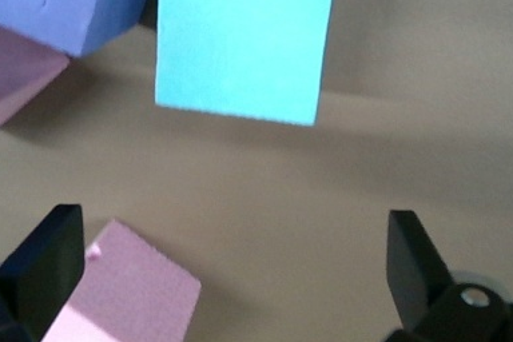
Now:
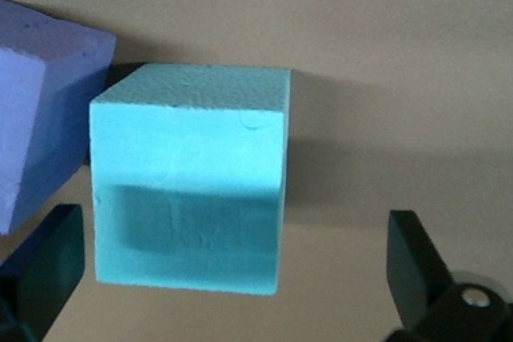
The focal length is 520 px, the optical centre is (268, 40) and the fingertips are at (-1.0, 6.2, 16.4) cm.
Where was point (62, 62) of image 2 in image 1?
out of view
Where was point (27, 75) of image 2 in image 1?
out of view
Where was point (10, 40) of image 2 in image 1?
out of view
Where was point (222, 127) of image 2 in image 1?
out of view
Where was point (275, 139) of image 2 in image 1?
out of view
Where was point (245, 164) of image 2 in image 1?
[297, 2]
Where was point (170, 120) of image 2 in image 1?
out of view
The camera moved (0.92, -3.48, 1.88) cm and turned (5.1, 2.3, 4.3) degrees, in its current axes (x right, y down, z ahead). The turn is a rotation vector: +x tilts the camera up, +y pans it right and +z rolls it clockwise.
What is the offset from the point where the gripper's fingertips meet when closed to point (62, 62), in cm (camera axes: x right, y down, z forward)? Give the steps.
Match in image 1: out of view, so can't triangulate
Depth by eye ≈ 16.6 cm
Right of the camera = (x − centre x) × depth / focal length = (62 − 268) × 16.6 / 520 = -6.6 cm
Down from the camera = (y − centre y) × depth / focal length = (62 − 40) × 16.6 / 520 = 0.7 cm
From the fingertips = (right, down, depth) − fingertips = (-6.6, 0.7, 16.6) − (-1.0, 6.2, 16.4) = (-5.6, -5.5, 0.2) cm
Is that point where the fingertips would close? no
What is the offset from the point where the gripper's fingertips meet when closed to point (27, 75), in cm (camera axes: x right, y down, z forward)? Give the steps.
Match in image 1: out of view, so can't triangulate
Depth by eye ≈ 15.7 cm
Right of the camera = (x − centre x) × depth / focal length = (27 − 268) × 15.7 / 520 = -7.3 cm
Down from the camera = (y − centre y) × depth / focal length = (75 − 40) × 15.7 / 520 = 1.1 cm
From the fingertips = (right, down, depth) − fingertips = (-7.3, 1.1, 15.7) − (-1.0, 6.2, 16.4) = (-6.3, -5.1, -0.7) cm
Is that point where the fingertips would close? no
